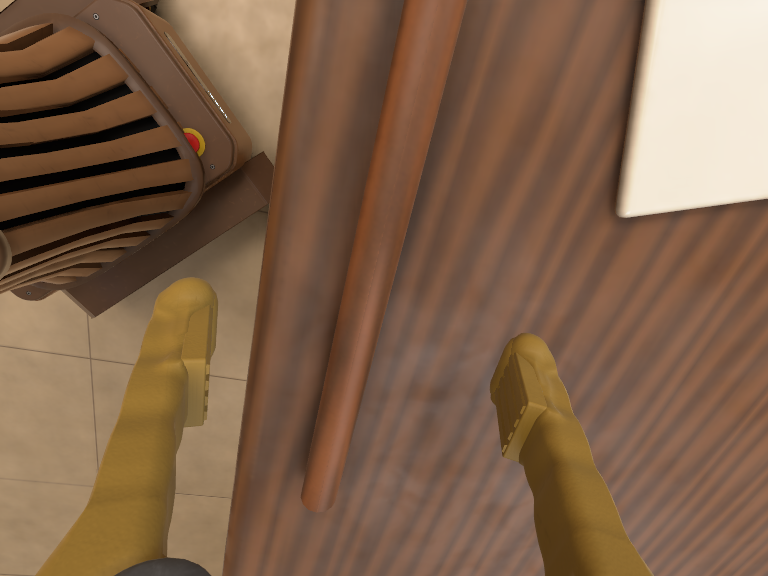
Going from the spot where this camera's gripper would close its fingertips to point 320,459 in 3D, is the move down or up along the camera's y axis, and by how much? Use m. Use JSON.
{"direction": "down", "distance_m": 0.067}

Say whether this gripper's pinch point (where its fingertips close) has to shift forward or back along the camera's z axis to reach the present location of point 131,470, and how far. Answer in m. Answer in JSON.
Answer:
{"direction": "back", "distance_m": 0.073}

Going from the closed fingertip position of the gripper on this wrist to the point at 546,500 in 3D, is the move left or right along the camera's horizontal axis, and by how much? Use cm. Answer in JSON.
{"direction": "right", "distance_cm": 4.5}

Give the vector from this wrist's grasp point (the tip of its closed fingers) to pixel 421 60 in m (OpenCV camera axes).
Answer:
(0.019, -0.091, -0.017)

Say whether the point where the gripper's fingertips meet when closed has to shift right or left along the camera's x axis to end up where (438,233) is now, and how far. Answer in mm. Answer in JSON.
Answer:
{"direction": "right", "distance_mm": 31}

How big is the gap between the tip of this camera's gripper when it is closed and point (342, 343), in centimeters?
2.8

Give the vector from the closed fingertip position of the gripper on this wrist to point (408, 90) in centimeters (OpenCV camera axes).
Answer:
(1.5, -8.4, -1.4)

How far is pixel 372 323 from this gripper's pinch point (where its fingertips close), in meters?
0.021

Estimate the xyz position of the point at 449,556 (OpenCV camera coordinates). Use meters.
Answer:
(0.046, 0.188, 0.258)

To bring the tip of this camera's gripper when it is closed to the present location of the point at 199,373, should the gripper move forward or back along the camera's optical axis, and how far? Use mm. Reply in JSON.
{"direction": "back", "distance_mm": 45}

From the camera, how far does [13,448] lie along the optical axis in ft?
3.589

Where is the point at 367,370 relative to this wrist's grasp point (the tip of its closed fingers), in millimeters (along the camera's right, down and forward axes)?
(-1, 19, 34)

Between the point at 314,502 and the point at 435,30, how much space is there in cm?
21.7

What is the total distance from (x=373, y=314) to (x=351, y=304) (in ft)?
0.033

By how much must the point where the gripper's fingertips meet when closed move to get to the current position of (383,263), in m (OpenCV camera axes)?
(0.006, -0.029, 0.010)

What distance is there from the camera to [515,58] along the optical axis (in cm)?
13.6

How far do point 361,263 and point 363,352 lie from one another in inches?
1.60

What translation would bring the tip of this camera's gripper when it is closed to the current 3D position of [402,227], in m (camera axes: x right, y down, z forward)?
(0.014, -0.042, 0.007)

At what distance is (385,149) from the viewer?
129mm

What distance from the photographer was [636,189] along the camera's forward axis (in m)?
0.152
